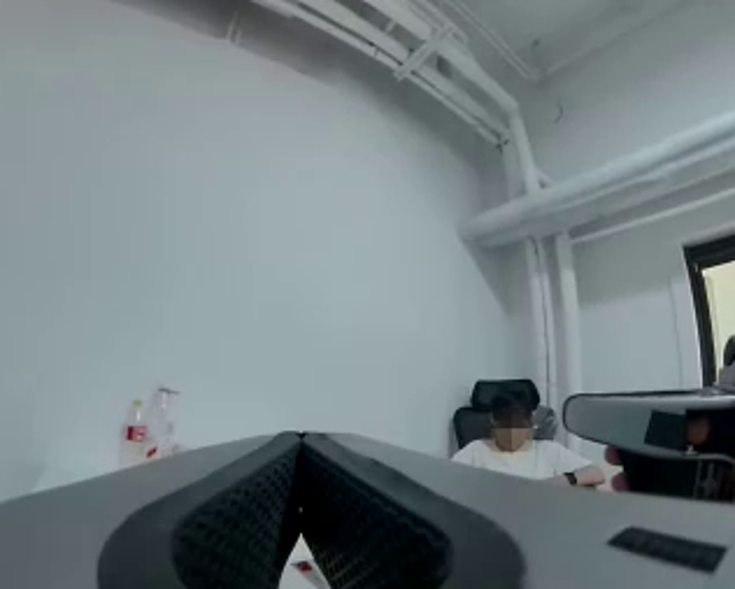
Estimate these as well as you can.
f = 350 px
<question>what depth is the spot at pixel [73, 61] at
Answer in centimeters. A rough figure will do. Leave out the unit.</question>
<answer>92</answer>
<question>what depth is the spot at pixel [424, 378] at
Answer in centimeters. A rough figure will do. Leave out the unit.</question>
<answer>187</answer>
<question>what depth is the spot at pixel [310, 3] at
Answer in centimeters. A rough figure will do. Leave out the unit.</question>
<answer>138</answer>
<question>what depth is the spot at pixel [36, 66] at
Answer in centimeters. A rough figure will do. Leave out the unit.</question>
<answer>82</answer>
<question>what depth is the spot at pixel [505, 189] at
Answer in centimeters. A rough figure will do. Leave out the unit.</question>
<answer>250</answer>
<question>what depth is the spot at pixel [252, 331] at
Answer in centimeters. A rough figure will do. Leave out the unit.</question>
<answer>129</answer>
